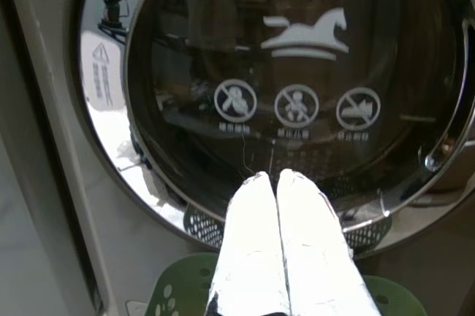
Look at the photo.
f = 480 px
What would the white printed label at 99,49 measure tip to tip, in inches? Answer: 3.6
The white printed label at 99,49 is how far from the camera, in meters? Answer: 0.553
